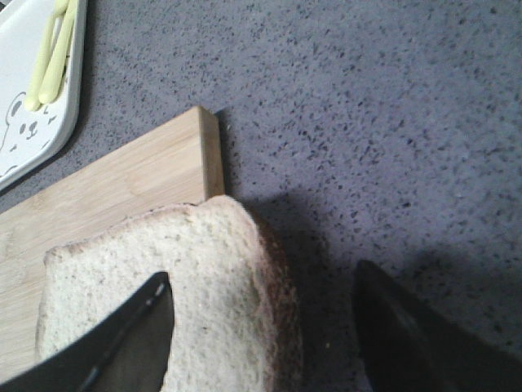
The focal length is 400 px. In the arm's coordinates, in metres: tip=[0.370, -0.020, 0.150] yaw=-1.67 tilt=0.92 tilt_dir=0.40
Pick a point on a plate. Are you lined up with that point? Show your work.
Plate: at (33, 136)
Spot straight below the gripper: (341, 313)
Gap right in the image: about -0.259 m
Gap up in the image: about 0.163 m
Image right, in the arm's axes = (cos(yaw), sin(yaw)) = (cos(-1.67), sin(-1.67)) = (-0.099, -0.995)
Image up, in the arm's axes = (-sin(yaw), cos(yaw)) = (0.995, -0.099)
Move = gap right * image right + gap up * image up = -0.259 * (-0.099, -0.995) + 0.163 * (0.995, -0.099) = (0.188, 0.242) m
Target = tip + move = (0.370, -0.020) + (0.188, 0.242) = (0.558, 0.222) m
Distance to move = sqrt(0.188^2 + 0.242^2) = 0.306 m
Lined up (within 0.02 m)? 0.306 >= 0.02, so no
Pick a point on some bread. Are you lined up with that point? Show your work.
Bread: at (236, 339)
Spot straight below the gripper: (341, 313)
Gap right in the image: about -0.025 m
Gap up in the image: about -0.010 m
Image right, in the arm's axes = (cos(yaw), sin(yaw)) = (cos(-1.67), sin(-1.67)) = (-0.099, -0.995)
Image up, in the arm's axes = (-sin(yaw), cos(yaw)) = (0.995, -0.099)
Move = gap right * image right + gap up * image up = -0.025 * (-0.099, -0.995) + (-0.010) * (0.995, -0.099) = (-0.007, 0.026) m
Target = tip + move = (0.370, -0.020) + (-0.007, 0.026) = (0.363, 0.006) m
Distance to move = sqrt((-0.007)^2 + 0.026^2) = 0.027 m
Lined up (within 0.02 m)? 0.027 >= 0.02, so no
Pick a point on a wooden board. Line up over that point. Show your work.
Wooden board: at (171, 165)
Spot straight below the gripper: (341, 313)
Gap right in the image: about -0.080 m
Gap up in the image: about 0.079 m
Image right, in the arm's axes = (cos(yaw), sin(yaw)) = (cos(-1.67), sin(-1.67)) = (-0.099, -0.995)
Image up, in the arm's axes = (-sin(yaw), cos(yaw)) = (0.995, -0.099)
Move = gap right * image right + gap up * image up = -0.080 * (-0.099, -0.995) + 0.079 * (0.995, -0.099) = (0.087, 0.072) m
Target = tip + move = (0.370, -0.020) + (0.087, 0.072) = (0.457, 0.052) m
Distance to move = sqrt(0.087^2 + 0.072^2) = 0.113 m
Lined up before moving (within 0.02 m)? 0.113 >= 0.02, so no
